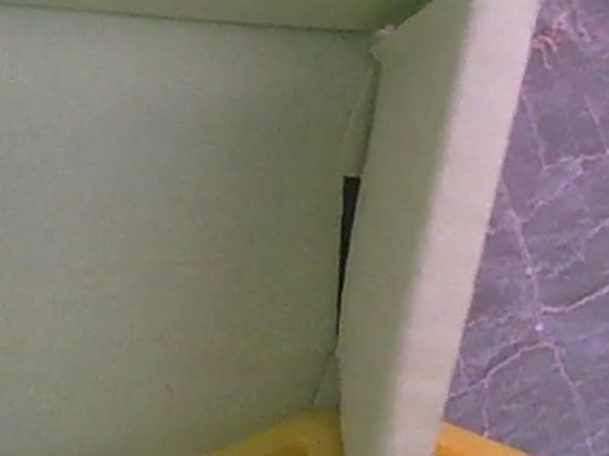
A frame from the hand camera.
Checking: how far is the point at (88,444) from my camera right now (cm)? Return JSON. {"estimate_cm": 8.7}
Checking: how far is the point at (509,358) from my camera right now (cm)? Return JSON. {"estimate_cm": 10.8}
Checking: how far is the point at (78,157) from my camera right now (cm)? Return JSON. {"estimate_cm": 8.3}
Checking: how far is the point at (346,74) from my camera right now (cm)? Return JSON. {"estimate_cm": 9.0}
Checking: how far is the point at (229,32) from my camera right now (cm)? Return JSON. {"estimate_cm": 8.6}
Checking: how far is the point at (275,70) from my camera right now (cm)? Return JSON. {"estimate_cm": 8.8}
